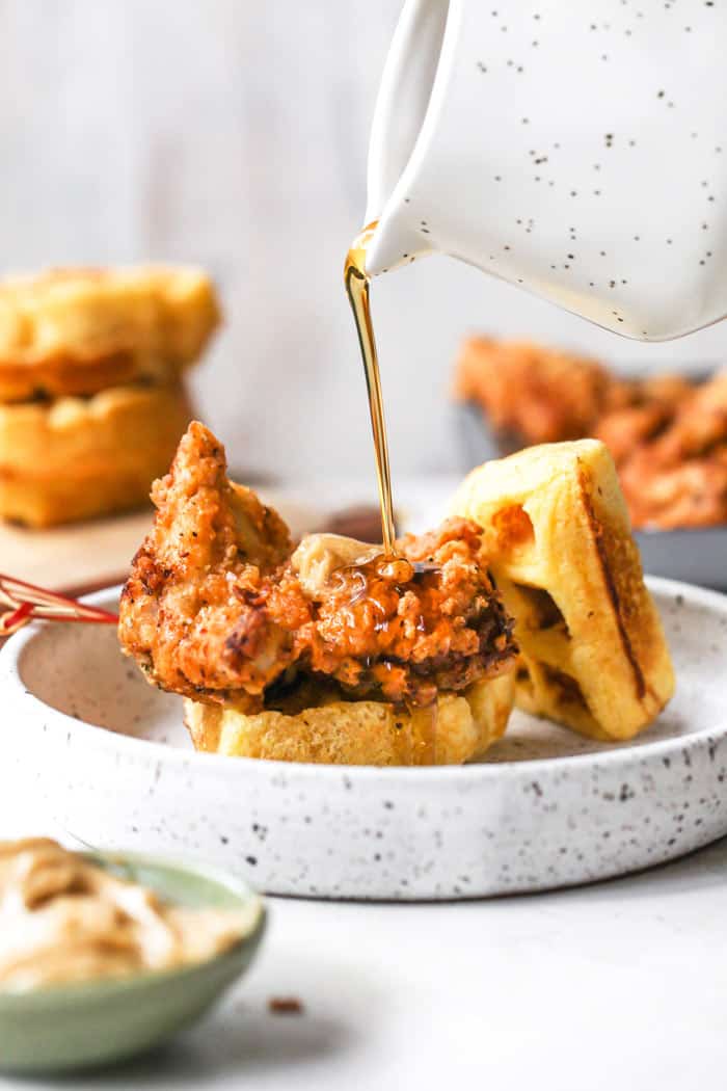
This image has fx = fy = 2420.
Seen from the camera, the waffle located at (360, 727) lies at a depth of 0.659 m.
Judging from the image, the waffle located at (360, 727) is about 0.087 m long.
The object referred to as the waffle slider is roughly 0.109 m long.
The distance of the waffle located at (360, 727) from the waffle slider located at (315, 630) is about 0.032 m.
